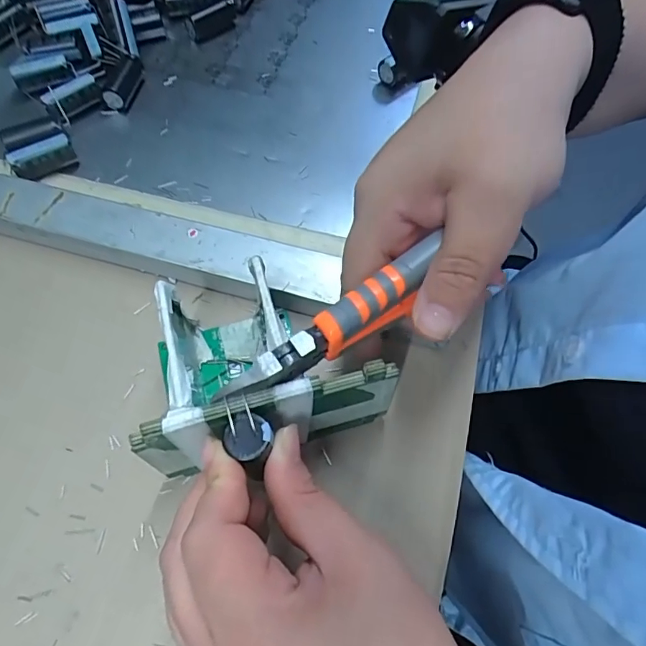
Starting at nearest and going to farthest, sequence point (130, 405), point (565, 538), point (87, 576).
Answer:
point (565, 538) → point (87, 576) → point (130, 405)

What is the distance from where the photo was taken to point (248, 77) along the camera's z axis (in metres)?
0.357

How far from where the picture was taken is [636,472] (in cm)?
16.2

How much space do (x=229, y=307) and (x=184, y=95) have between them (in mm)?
176

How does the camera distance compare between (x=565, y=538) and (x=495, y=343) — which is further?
(x=495, y=343)

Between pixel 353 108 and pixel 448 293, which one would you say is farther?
pixel 353 108

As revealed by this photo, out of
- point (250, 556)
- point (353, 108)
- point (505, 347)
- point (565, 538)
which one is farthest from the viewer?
point (353, 108)

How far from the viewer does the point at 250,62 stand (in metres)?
0.365

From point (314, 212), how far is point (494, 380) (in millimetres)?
149

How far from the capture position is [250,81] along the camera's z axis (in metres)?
0.356

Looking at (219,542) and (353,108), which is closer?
(219,542)

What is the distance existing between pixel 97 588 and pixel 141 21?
36.9cm

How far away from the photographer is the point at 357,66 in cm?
37.1

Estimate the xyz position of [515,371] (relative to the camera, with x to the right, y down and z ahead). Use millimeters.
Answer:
(104, 26, 263)

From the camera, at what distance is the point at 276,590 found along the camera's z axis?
0.140 metres

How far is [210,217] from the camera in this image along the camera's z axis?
0.978 ft

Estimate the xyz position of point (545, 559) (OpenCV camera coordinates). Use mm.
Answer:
(80, 85, 175)

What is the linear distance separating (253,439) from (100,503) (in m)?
0.100

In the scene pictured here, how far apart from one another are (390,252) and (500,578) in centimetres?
16.2

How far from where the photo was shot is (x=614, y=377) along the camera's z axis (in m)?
0.179

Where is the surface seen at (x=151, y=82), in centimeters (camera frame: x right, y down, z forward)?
(-12.4, -17.3, 35.3)

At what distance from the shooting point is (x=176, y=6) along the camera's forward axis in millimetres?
378

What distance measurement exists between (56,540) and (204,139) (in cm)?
25.1
